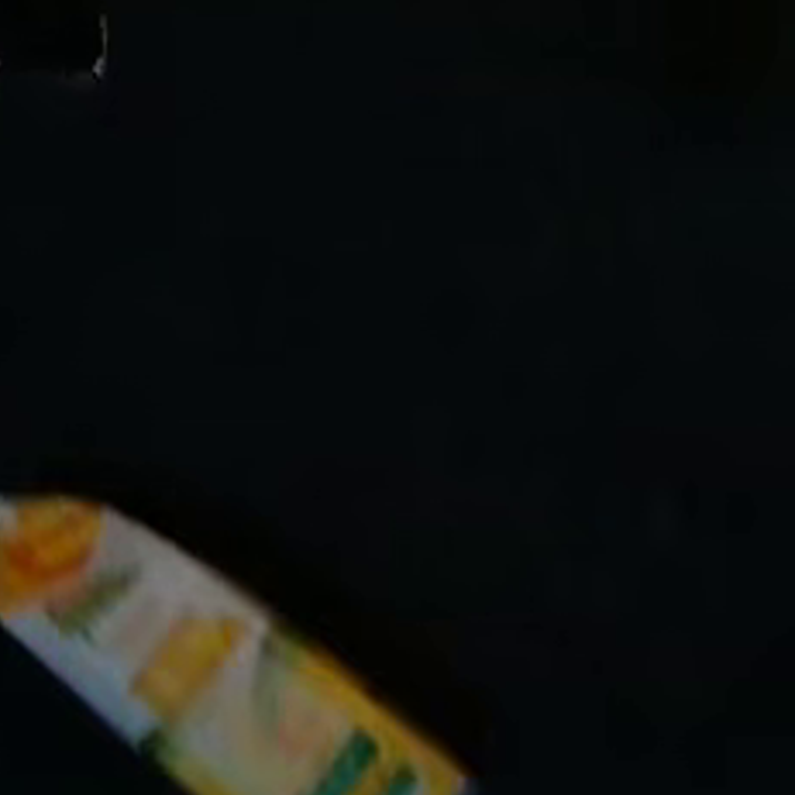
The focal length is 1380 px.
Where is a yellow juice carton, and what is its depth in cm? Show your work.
Pixel: (314, 776)
Endpoints: (145, 755), (270, 612)
Size in the image = √((270 - 145)² + (755 - 612)²) = 190 px
Actual size ≈ 7.0 cm
Distance = focal length × actual size / size in the image = 1380 × 7.0 / 190 = 50.8 cm
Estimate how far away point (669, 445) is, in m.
0.625
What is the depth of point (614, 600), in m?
0.600
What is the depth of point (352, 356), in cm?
65.6
